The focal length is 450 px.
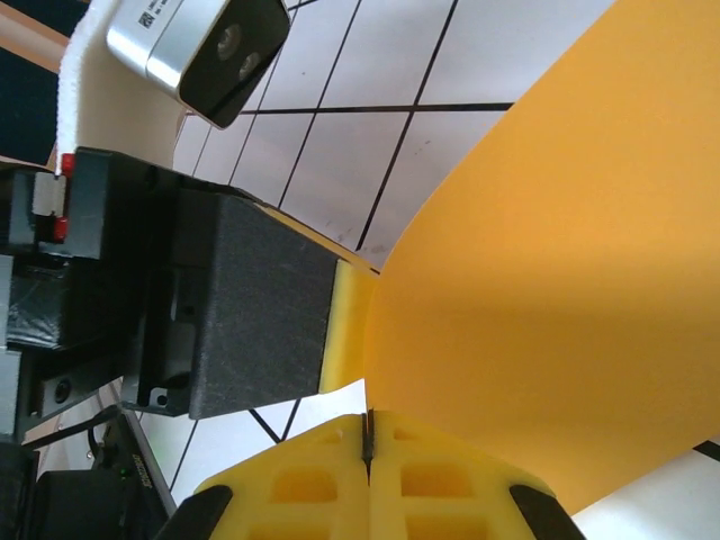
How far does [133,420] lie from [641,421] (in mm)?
417

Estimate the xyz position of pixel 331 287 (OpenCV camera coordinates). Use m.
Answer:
(-0.007, 0.003, 0.115)

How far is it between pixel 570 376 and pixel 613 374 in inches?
0.48

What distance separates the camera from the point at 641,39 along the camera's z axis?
150mm

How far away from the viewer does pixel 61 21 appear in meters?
0.487

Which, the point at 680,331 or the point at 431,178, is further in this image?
the point at 431,178

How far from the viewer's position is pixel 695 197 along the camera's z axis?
0.132 metres

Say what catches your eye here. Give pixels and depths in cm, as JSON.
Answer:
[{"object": "paper", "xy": [563, 282], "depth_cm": 14.6}]

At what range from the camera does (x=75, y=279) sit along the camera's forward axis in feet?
0.309

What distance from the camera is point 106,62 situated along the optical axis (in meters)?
0.116

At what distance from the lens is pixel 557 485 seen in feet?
0.455

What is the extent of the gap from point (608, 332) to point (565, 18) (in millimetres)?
136

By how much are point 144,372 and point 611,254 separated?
0.476 ft

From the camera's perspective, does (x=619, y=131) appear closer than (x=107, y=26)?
No

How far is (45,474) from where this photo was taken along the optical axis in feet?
1.080

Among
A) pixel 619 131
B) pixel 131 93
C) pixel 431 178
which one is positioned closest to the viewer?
pixel 131 93

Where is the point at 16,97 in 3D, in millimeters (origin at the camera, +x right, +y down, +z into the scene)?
(-375, -194, 481)

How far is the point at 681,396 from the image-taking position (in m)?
0.123
